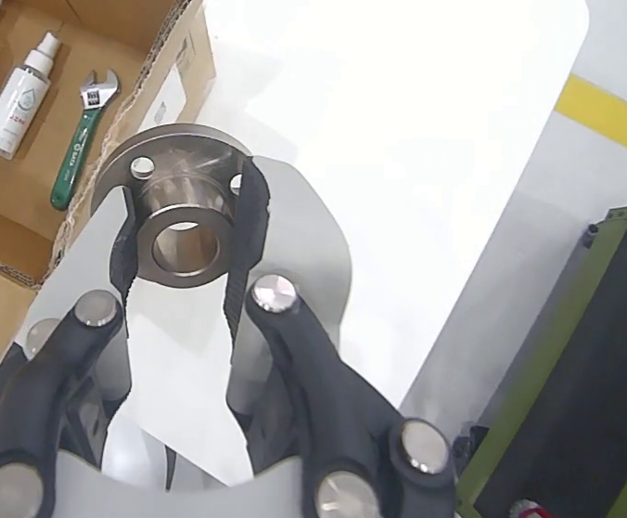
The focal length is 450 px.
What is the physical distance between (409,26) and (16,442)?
493 millimetres

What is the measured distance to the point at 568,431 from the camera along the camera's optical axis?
3.303 feet

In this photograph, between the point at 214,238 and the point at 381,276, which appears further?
the point at 381,276

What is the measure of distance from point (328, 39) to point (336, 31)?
12mm

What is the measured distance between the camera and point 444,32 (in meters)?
0.459

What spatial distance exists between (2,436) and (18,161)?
0.446 m

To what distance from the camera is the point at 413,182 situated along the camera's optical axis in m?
0.454

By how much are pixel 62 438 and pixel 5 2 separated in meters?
0.541

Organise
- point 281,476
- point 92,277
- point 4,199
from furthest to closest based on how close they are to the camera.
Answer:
point 4,199, point 92,277, point 281,476

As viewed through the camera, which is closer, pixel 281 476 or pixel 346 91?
pixel 281 476

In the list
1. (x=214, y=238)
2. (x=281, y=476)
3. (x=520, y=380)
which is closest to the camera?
(x=281, y=476)

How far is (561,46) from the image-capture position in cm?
47.2

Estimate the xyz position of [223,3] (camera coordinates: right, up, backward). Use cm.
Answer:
(-8.9, 26.6, -43.0)

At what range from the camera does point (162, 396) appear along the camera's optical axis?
1.399 ft

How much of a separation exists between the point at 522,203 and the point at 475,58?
28.44 inches

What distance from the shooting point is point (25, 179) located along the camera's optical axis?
0.400 meters

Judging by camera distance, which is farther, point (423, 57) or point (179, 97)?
point (423, 57)

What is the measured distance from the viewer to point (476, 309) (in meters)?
1.098

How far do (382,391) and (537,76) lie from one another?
33.6 centimetres

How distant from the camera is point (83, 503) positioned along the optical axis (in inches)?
2.25

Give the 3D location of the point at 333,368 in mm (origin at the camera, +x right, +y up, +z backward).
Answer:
(3, -19, -82)

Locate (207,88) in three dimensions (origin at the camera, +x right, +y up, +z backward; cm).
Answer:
(-10.3, 16.5, -41.2)

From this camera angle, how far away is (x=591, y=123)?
1.145 metres
